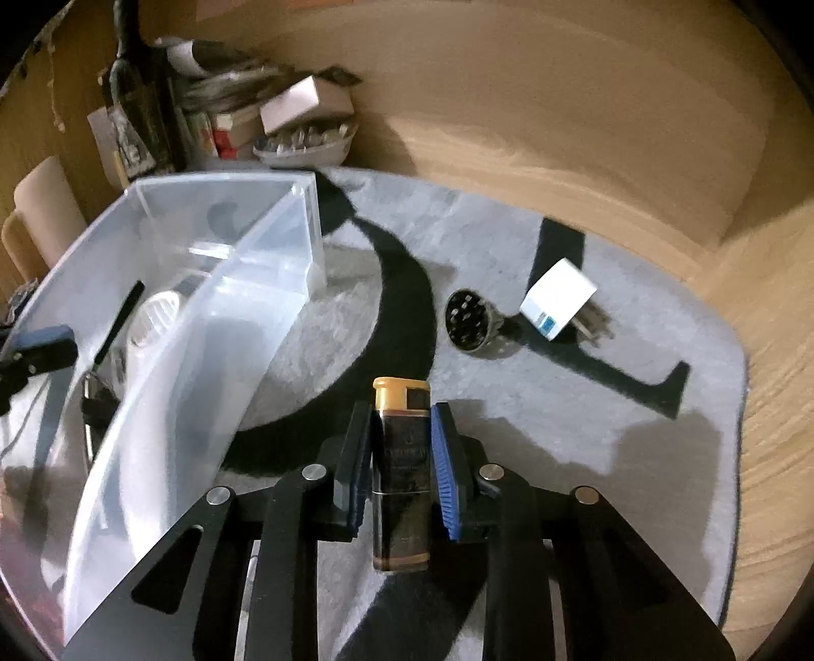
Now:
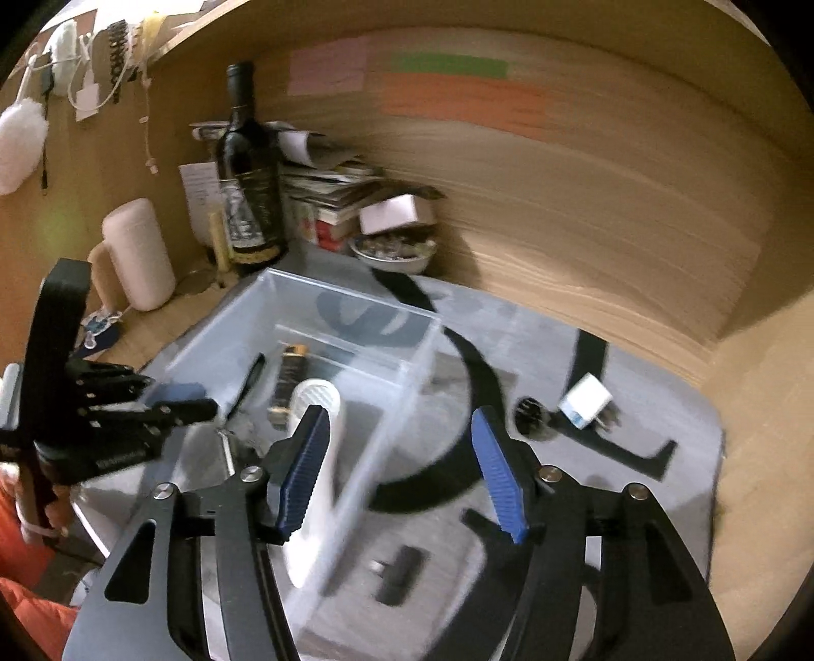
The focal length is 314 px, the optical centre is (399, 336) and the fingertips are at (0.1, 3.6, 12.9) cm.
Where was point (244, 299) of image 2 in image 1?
[107, 219]
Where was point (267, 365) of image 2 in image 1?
[144, 293]
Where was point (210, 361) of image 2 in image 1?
[76, 298]
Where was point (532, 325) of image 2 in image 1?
[479, 210]
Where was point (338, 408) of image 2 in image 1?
[186, 327]
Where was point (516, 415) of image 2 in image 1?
[452, 320]
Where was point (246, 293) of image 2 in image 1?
[108, 212]
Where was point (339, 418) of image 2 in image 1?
[191, 341]
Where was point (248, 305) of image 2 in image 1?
[113, 226]
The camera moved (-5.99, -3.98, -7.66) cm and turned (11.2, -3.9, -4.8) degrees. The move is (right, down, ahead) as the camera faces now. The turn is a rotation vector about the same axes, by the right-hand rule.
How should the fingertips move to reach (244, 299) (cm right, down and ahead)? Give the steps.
Match in image 1: (107, 219)
Lens distortion: too large to triangulate
Depth ≈ 23.8 cm
Right of the camera ≈ -12.9 cm
Down from the camera ≈ -3.1 cm
Offset = (right, down, depth) − fingertips = (-12.9, -3.1, 23.8) − (0.1, 3.6, 12.9) = (-13.0, -6.7, 10.9) cm
Between the fingers? no
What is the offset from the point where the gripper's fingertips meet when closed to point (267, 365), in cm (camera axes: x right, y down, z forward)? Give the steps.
Match in image 1: (144, 293)
Lens distortion: too large to triangulate
Depth ≈ 27.9 cm
Right of the camera ≈ -12.5 cm
Down from the camera ≈ 2.8 cm
Offset = (right, down, depth) − fingertips = (-12.5, 2.8, 27.9) − (0.1, 3.6, 12.9) = (-12.6, -0.8, 15.0) cm
Between the fingers? no
